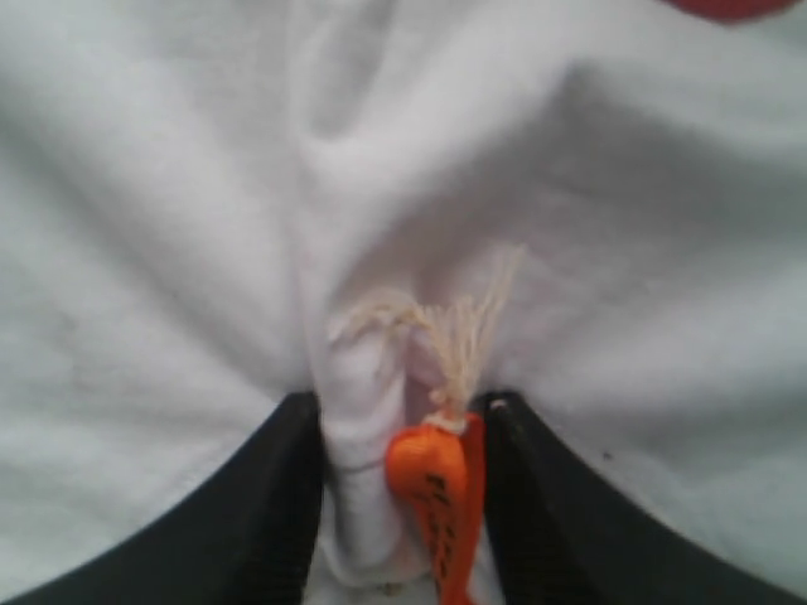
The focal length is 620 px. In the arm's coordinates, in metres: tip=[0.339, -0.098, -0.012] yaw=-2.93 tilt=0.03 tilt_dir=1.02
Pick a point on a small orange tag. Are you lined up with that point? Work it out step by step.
Small orange tag: pixel (434, 497)
Going straight down, the gripper lands at: (409, 440)
Gap right in the image ≈ 0.004 m
Gap up in the image ≈ 0.001 m
Image right, in the arm's axes = (cos(yaw), sin(yaw)) = (cos(-2.93), sin(-2.93)) = (-0.978, -0.210)
Image up, in the arm's axes = (-sin(yaw), cos(yaw)) = (0.210, -0.978)
Move = gap right * image right + gap up * image up = 0.004 * (-0.978, -0.210) + 0.001 * (0.210, -0.978) = (-0.004, -0.002) m
Target = tip + move = (0.339, -0.098) + (-0.004, -0.002) = (0.335, -0.100) m
Length of the move = sqrt((-0.004)^2 + (-0.002)^2) = 0.004 m
Lined up (within 0.02 m)? 0.004 < 0.02, so yes
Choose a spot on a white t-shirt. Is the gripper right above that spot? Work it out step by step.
White t-shirt: pixel (165, 226)
Going straight down, the gripper lands at: (409, 440)
Gap right in the image ≈ -0.043 m
Gap up in the image ≈ 0.042 m
Image right, in the arm's axes = (cos(yaw), sin(yaw)) = (cos(-2.93), sin(-2.93)) = (-0.978, -0.210)
Image up, in the arm's axes = (-sin(yaw), cos(yaw)) = (0.210, -0.978)
Move = gap right * image right + gap up * image up = -0.043 * (-0.978, -0.210) + 0.042 * (0.210, -0.978) = (0.051, -0.032) m
Target = tip + move = (0.339, -0.098) + (0.051, -0.032) = (0.390, -0.130) m
Length of the move = sqrt(0.051^2 + (-0.032)^2) = 0.060 m
Lined up (within 0.02 m)? 0.060 >= 0.02, so no
